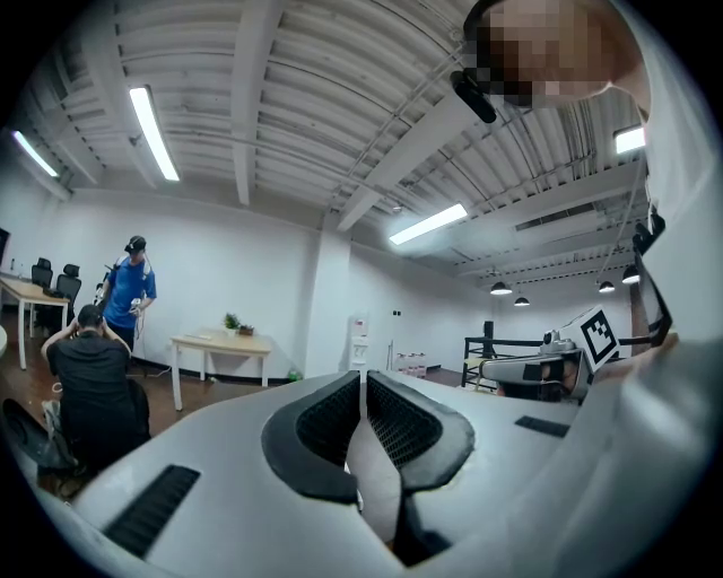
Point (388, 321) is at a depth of 134 inches.
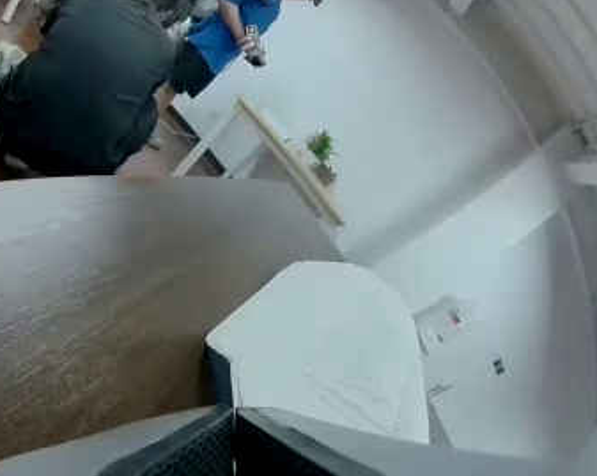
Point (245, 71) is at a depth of 93 inches.
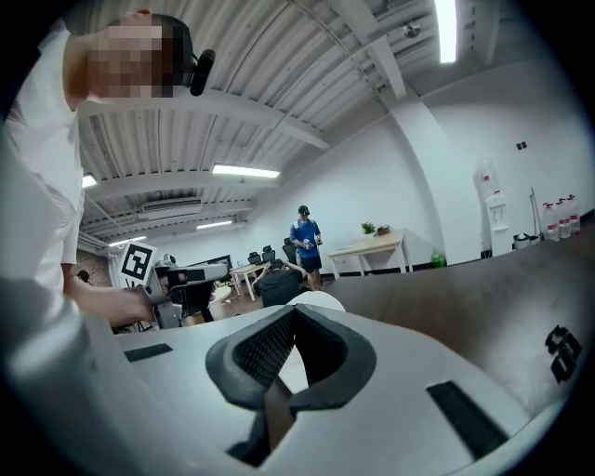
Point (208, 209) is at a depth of 152 inches.
